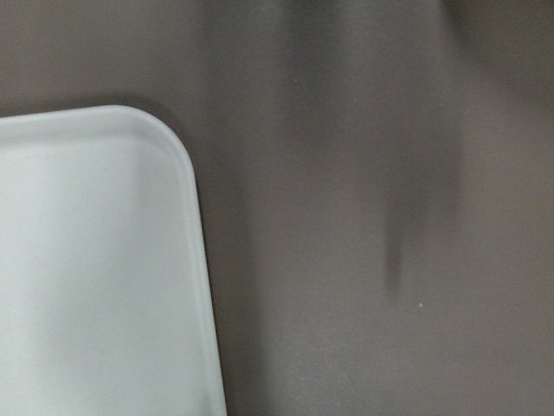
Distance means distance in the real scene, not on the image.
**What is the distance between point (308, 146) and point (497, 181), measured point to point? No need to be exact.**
~9 cm

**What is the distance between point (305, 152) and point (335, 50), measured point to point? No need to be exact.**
~5 cm

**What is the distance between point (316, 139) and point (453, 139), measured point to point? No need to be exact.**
~6 cm

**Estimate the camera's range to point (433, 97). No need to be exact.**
Close to 19 cm.

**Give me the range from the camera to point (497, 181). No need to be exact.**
19 cm or so.

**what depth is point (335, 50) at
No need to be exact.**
Looks like 18 cm.

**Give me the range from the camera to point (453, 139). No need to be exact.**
Estimated at 19 cm.

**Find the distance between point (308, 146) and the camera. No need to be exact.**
About 19 cm.

